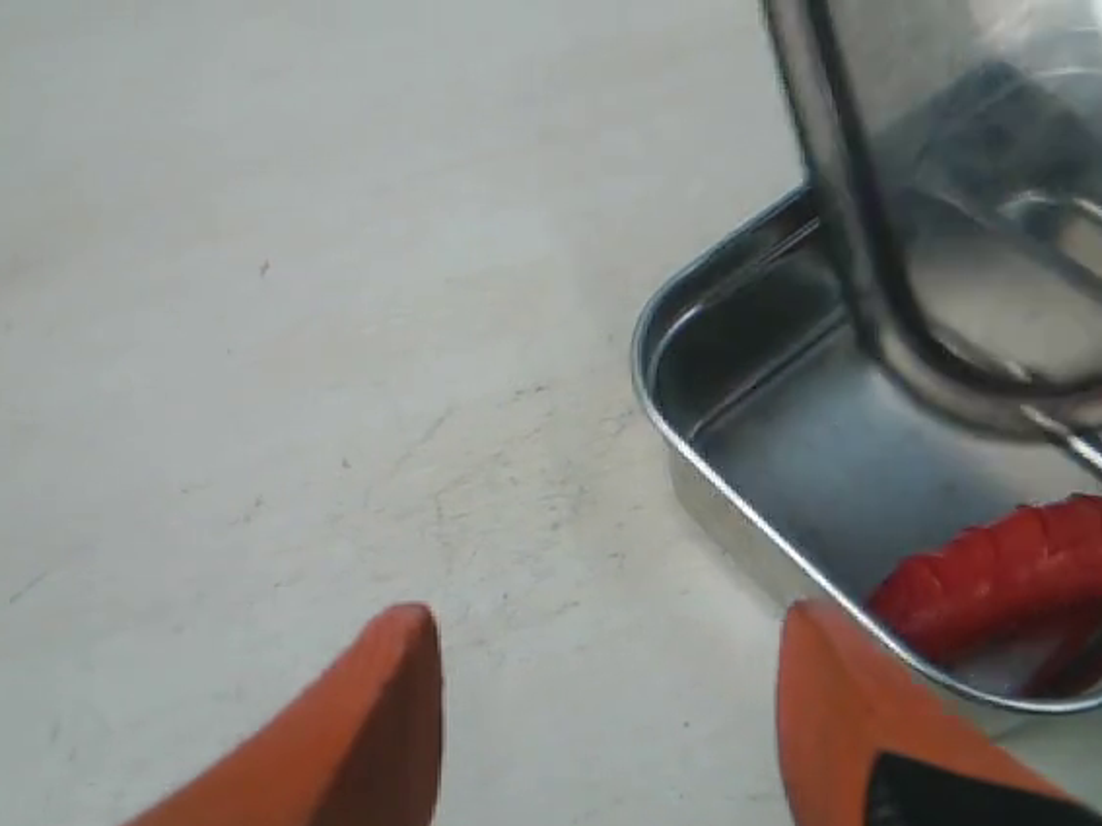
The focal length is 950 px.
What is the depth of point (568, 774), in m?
0.258
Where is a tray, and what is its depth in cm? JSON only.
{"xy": [659, 350], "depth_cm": 26.9}
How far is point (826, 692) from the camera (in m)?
0.098
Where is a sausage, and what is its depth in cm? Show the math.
Location: (1029, 568)
Edge pixels: (1005, 515), (1049, 623)
Apparent span = sqrt((1049 - 1005)**2 + (623 - 515)**2) = 117 px
Actual span ~ 3.1 cm
Depth = focal length * actual span / apparent span = 950 * 3.1 / 117 = 25.2 cm
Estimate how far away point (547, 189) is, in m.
0.386
